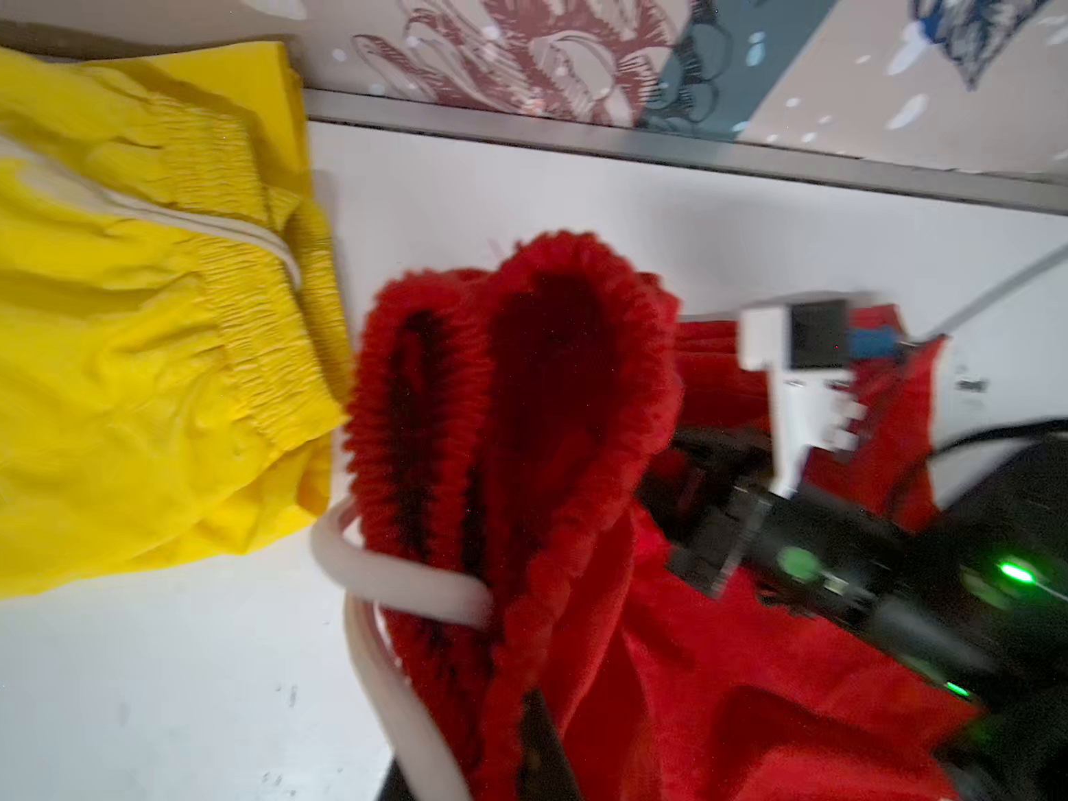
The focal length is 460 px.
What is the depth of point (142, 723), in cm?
27.7
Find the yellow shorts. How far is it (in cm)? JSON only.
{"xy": [85, 372], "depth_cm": 25.8}
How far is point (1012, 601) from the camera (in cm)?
16.2
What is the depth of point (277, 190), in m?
0.288
